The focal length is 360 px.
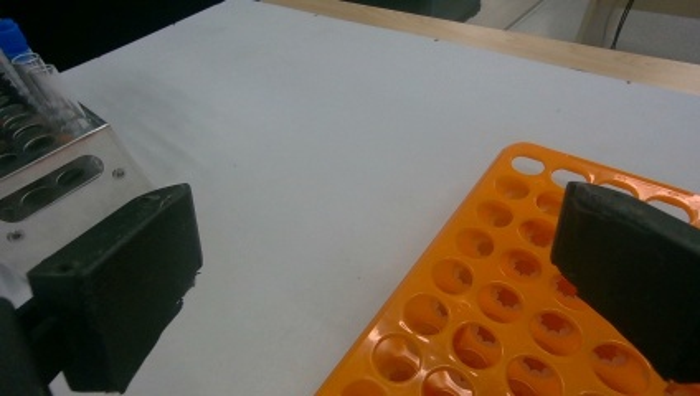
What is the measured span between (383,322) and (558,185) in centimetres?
12.3

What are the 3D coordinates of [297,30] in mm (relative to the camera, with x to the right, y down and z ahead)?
(-71, -230, 493)

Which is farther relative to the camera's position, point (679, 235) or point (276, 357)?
point (276, 357)

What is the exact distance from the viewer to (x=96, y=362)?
0.06m

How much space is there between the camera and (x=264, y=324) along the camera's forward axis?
20.9cm

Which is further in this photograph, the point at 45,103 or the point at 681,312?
the point at 45,103

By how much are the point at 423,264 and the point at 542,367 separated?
0.06m

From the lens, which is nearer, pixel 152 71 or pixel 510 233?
pixel 510 233

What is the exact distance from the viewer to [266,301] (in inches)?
8.65

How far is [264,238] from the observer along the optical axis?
0.25 metres

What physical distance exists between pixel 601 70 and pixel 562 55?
0.159 ft

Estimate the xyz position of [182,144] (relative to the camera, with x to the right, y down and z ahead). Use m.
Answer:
(-0.159, -0.051, 0.341)

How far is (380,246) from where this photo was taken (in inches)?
9.35

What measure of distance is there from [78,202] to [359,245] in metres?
0.20

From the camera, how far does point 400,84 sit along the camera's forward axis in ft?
1.22

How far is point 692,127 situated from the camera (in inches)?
11.01

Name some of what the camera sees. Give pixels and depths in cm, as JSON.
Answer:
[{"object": "orange rack", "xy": [529, 304], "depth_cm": 15.1}]

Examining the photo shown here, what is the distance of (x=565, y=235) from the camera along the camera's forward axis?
8.1cm
